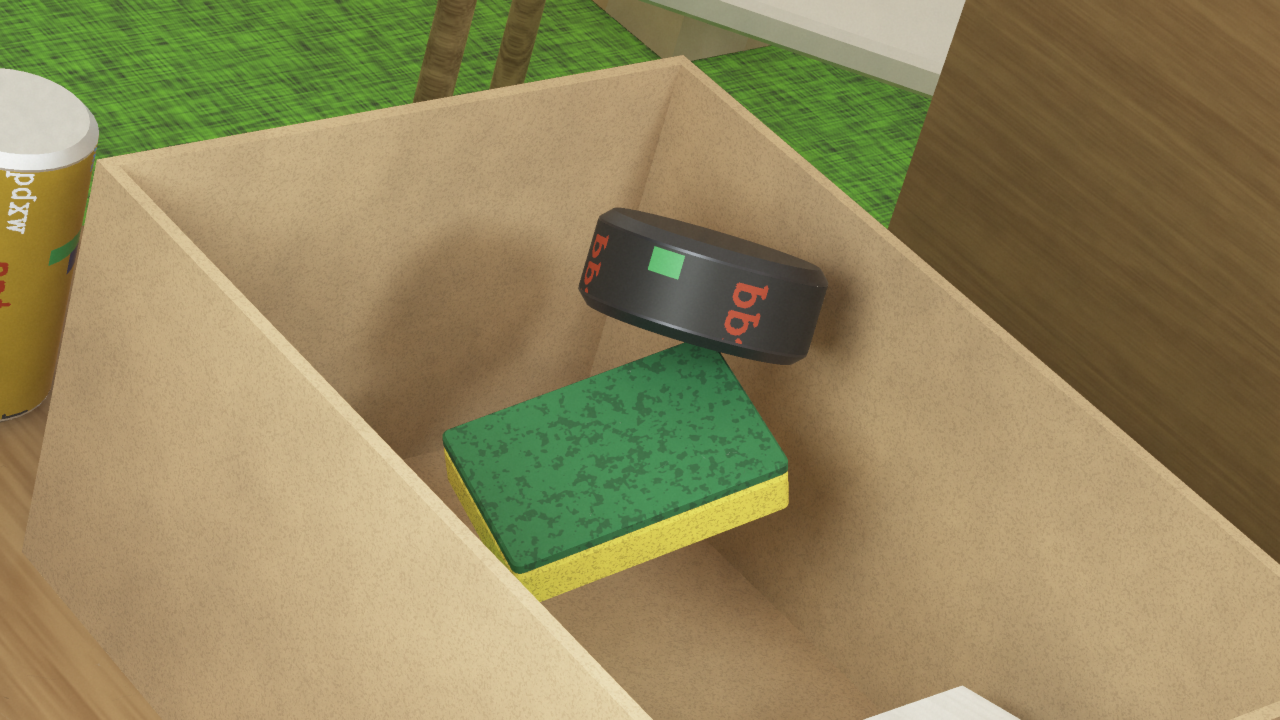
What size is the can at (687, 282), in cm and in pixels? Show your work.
Actual span ≈ 8.4 cm
Edge pixels: (588, 253), (816, 321)
Span in pixels = √((816 - 588)² + (321 - 253)²) = 238 px
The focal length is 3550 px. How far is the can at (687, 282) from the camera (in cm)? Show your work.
Distance from the camera = focal length × actual span / span in pixels = 3550 × 8.4 / 238 = 125.3 cm
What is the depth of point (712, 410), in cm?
124.8
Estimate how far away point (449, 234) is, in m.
1.32
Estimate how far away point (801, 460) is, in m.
1.34
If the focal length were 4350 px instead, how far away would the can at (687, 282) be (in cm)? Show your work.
Distance from the camera = focal length × actual span / span in pixels = 4350 × 8.4 / 238 = 153.5 cm
